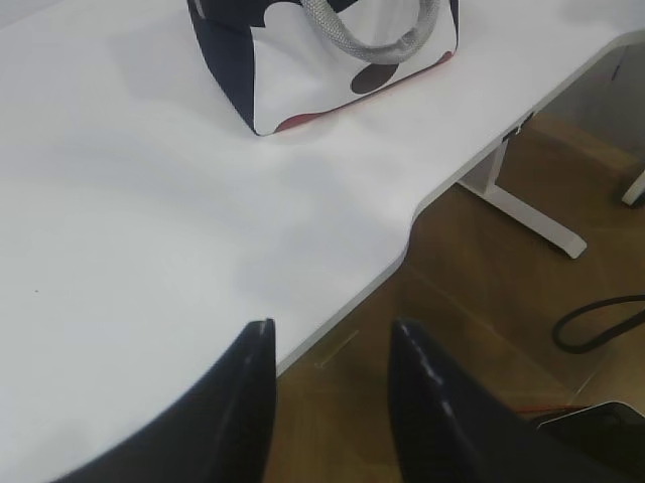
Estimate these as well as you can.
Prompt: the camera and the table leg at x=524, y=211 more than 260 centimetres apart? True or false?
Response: False

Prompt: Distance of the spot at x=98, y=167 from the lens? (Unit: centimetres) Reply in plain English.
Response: The spot at x=98, y=167 lies at roughly 45.4 centimetres from the camera.

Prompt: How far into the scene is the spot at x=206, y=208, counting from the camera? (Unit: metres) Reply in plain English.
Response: From where the picture was taken, the spot at x=206, y=208 is about 0.413 metres away.

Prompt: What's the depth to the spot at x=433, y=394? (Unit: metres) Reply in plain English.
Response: The z-distance from the camera to the spot at x=433, y=394 is 0.083 metres.

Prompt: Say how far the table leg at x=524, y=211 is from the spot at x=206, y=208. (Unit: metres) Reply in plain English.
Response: The direct distance between the table leg at x=524, y=211 and the spot at x=206, y=208 works out to 1.048 metres.

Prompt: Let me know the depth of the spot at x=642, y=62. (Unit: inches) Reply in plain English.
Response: The camera sees the spot at x=642, y=62 at a depth of 47.0 inches.

